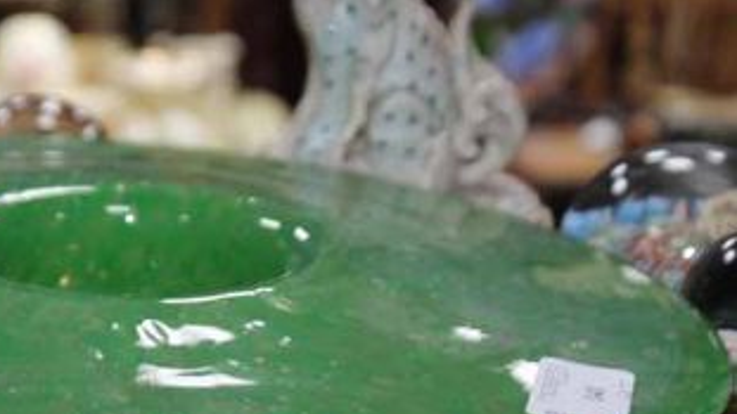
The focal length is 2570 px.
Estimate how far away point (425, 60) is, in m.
1.284
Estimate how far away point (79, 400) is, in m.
0.934
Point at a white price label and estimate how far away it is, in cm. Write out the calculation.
Position in the image: (581, 396)
Opposite edges: (534, 386), (631, 405)
Size in the image = √((631 - 534)² + (405 - 386)²) = 99 px
Real size ≈ 3.7 cm
Depth = focal length · real size / size in the image = 2570 · 3.7 / 99 = 96.1 cm
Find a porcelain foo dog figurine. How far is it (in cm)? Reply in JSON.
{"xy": [392, 55], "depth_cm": 127.8}
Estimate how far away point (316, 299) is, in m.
1.022
